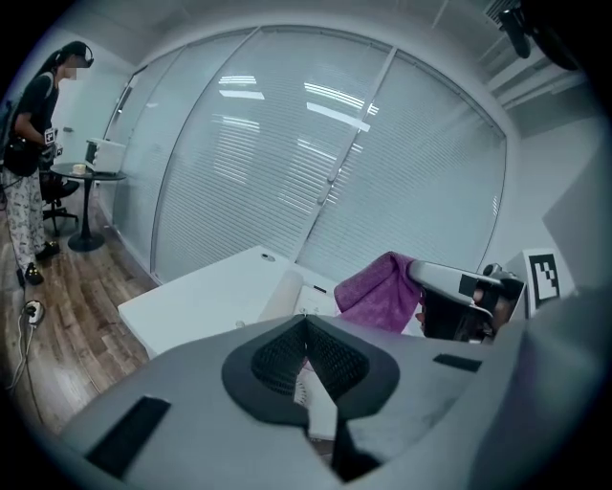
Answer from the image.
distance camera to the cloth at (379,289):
0.168 m.
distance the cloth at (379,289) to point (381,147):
0.739 m.
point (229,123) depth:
0.645 m.
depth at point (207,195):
0.729 m.
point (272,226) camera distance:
0.711 m.
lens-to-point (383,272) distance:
0.166 m.
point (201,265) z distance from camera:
0.805 m.
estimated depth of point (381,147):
0.595 m.
